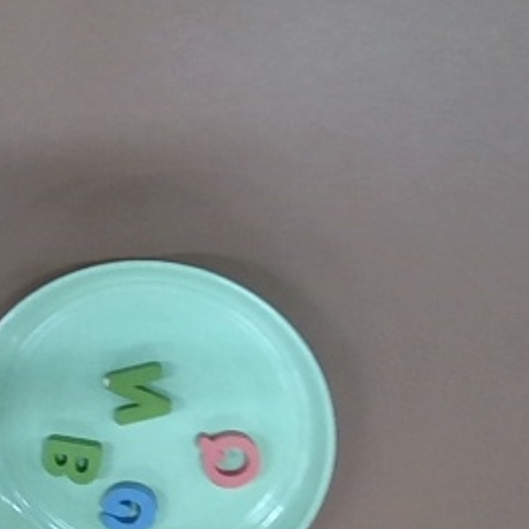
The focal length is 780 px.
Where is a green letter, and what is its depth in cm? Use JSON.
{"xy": [130, 382], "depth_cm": 41.9}
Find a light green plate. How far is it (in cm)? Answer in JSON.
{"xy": [239, 372], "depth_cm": 42.2}
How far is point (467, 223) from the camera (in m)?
0.403
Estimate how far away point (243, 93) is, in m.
0.382
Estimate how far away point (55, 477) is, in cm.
44.0
